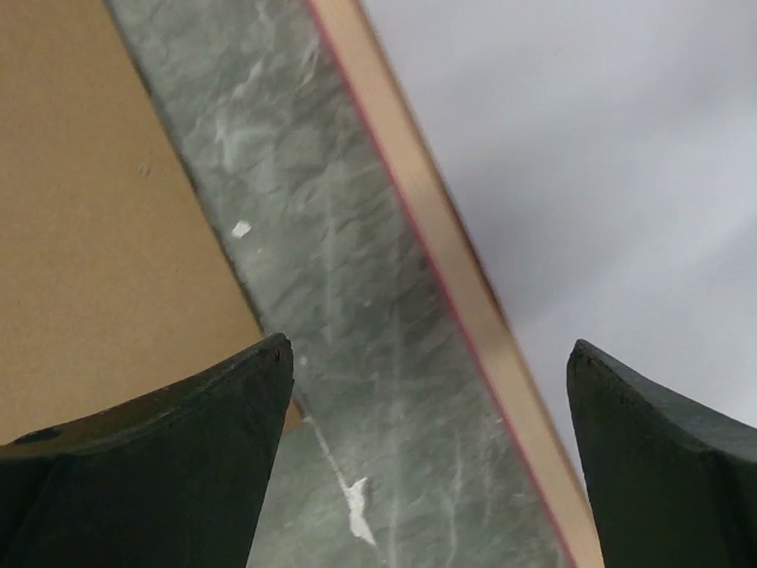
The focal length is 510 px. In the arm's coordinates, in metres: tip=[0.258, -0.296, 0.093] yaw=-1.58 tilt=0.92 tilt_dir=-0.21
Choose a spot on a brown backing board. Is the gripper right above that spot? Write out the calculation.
Brown backing board: at (102, 308)
Spot straight below the gripper: (389, 326)
Gap right in the picture ≈ -0.113 m
Gap up in the picture ≈ 0.008 m
Picture right, in the arm's axes = (cos(yaw), sin(yaw)) = (cos(-1.58), sin(-1.58)) = (-0.009, -1.000)
Picture up, in the arm's axes = (-sin(yaw), cos(yaw)) = (1.000, -0.009)
Move = gap right × picture right + gap up × picture up = -0.113 × (-0.009, -1.000) + 0.008 × (1.000, -0.009) = (0.009, 0.113) m
New position = tip + move = (0.258, -0.296) + (0.009, 0.113) = (0.267, -0.183) m
Distance to move = √(0.009² + 0.113²) = 0.113 m
Lined up (within 0.02 m)? 0.113 ≥ 0.02, so no
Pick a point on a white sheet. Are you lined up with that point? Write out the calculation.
White sheet: at (693, 148)
Spot straight below the gripper: (389, 326)
Gap right in the picture ≈ 0.153 m
Gap up in the picture ≈ 0.090 m
Picture right, in the arm's axes = (cos(yaw), sin(yaw)) = (cos(-1.58), sin(-1.58)) = (-0.009, -1.000)
Picture up, in the arm's axes = (-sin(yaw), cos(yaw)) = (1.000, -0.009)
Move = gap right × picture right + gap up × picture up = 0.153 × (-0.009, -1.000) + 0.090 × (1.000, -0.009) = (0.089, -0.154) m
New position = tip + move = (0.258, -0.296) + (0.089, -0.154) = (0.347, -0.450) m
Distance to move = √(0.089² + (-0.154)²) = 0.178 m
Lined up (within 0.02 m)? 0.178 ≥ 0.02, so no
